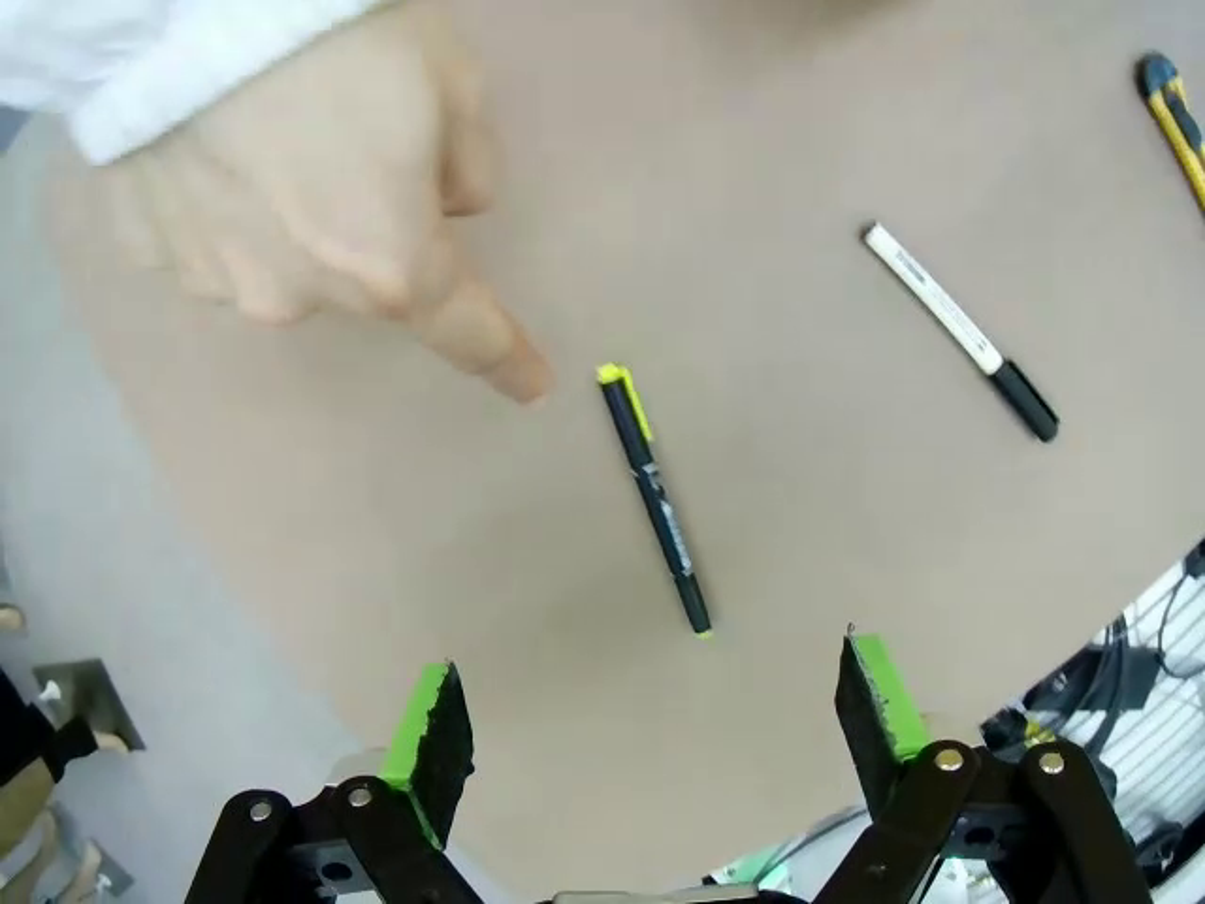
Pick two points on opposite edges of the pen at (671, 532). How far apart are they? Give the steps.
True size ~ 13.4 cm
Edges: (609, 364), (709, 633)
Size in the image = sqrt((709 - 609)**2 + (633 - 364)**2) = 287 px
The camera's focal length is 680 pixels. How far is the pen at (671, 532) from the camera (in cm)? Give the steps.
Depth = focal length * true size / size in the image = 680 * 13.4 / 287 = 31.7 cm
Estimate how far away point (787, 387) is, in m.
0.296
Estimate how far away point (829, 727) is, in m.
0.330
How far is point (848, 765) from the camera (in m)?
0.335
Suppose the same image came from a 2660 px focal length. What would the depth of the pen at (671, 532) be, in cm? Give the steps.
Depth = focal length * true size / size in the image = 2660 * 13.4 / 287 = 124.2 cm
